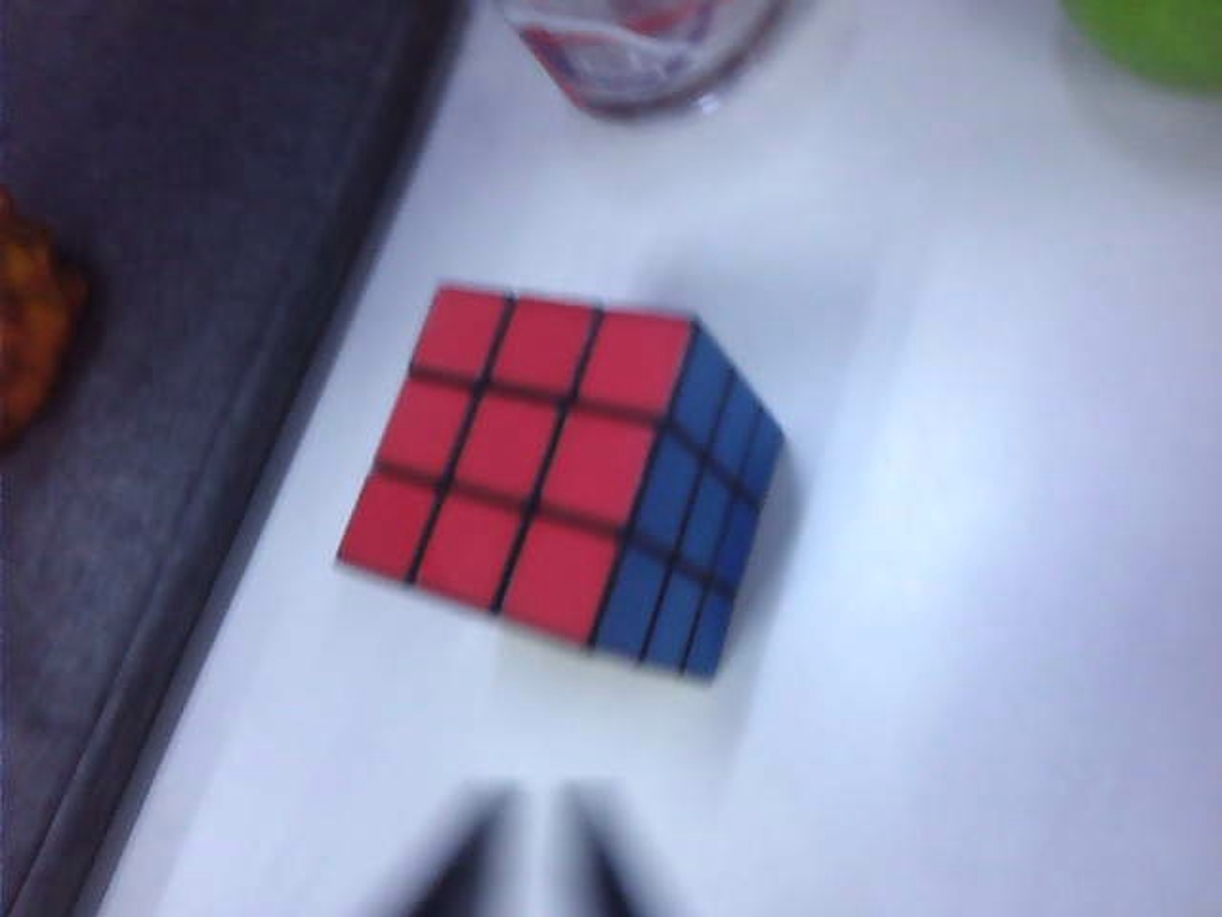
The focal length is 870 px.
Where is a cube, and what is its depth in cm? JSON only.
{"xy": [575, 459], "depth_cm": 14.4}
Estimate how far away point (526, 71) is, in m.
0.262
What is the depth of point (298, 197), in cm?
25.4
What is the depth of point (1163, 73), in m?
0.163
